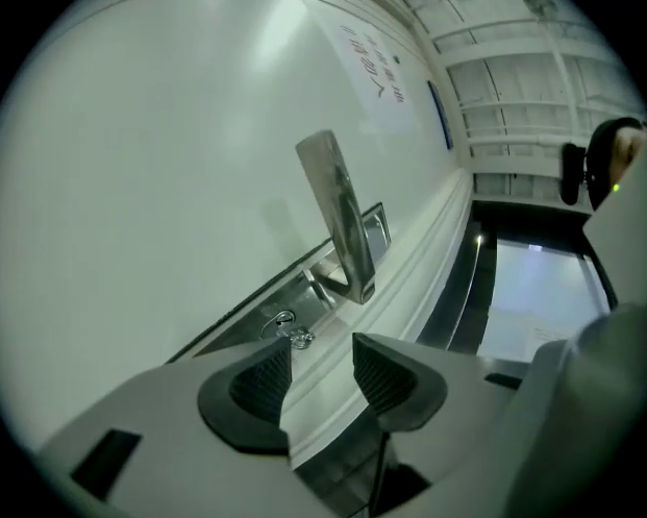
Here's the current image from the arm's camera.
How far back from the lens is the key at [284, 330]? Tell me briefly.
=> Around 138 millimeters.
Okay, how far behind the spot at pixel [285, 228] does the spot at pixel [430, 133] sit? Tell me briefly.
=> Roughly 185 millimeters farther from the camera.
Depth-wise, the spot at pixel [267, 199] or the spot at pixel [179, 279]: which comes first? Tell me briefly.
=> The closer one is the spot at pixel [179, 279].
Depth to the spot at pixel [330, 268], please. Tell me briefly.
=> The camera is 155 millimeters from the spot at pixel [330, 268].
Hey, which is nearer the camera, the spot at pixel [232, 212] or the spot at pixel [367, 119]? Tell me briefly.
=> I'd say the spot at pixel [232, 212].
